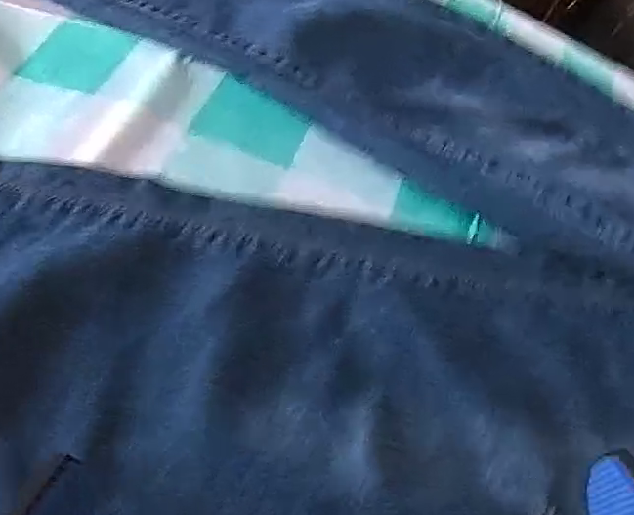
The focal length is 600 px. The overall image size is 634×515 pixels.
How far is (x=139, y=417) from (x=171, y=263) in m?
0.063

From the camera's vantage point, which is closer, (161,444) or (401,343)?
(161,444)

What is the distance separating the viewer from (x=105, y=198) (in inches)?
9.33

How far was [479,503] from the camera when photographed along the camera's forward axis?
0.207 meters

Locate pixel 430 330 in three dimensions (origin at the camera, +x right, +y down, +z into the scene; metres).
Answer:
(0.047, 0.030, 0.247)

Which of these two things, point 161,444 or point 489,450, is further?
point 489,450

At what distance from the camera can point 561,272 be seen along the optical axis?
28.0cm

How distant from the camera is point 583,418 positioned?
0.800 feet

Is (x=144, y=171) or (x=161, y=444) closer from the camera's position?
(x=161, y=444)

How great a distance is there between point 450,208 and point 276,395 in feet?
0.475

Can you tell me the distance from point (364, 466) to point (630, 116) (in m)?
0.383

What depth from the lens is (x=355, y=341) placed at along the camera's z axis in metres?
0.234

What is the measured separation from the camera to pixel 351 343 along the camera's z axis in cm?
23.3

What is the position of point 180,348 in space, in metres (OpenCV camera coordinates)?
(-0.050, 0.032, 0.212)

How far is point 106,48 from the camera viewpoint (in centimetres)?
31.4

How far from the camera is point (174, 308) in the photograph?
220 mm

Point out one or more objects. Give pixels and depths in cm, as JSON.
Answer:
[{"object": "checked desk", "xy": [112, 89], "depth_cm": 29.5}, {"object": "pants", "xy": [249, 353], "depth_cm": 21.9}]

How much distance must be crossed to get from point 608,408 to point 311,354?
5.64 inches
